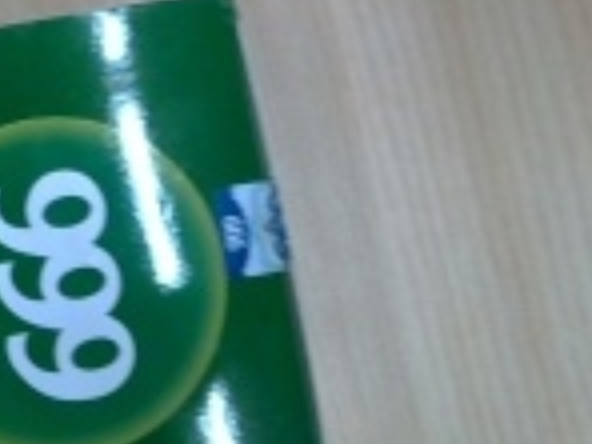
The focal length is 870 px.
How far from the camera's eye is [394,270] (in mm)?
238

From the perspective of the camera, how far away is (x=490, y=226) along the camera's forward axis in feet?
0.81

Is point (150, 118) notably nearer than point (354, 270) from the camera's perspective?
Yes

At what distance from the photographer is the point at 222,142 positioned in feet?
0.47

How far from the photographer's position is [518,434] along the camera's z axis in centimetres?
25.0

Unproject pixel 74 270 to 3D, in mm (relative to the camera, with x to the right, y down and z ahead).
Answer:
(-35, 8, 135)

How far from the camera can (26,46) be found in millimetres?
133

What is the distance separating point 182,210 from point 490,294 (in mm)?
128

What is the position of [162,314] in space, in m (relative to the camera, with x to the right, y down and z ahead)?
(-0.022, 0.015, 0.140)

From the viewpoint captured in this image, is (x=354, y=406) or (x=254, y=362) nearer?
(x=254, y=362)

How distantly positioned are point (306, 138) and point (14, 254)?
111 mm

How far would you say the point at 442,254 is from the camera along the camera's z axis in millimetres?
242

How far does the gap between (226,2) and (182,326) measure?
5.4 cm

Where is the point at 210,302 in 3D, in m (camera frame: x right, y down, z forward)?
(-0.014, 0.013, 0.142)

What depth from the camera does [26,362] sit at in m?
0.13

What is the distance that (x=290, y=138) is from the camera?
228 millimetres

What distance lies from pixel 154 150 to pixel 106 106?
1.1 centimetres

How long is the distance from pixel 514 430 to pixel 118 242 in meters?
0.15

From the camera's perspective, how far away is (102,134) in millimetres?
136

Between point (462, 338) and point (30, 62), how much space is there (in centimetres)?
15.1
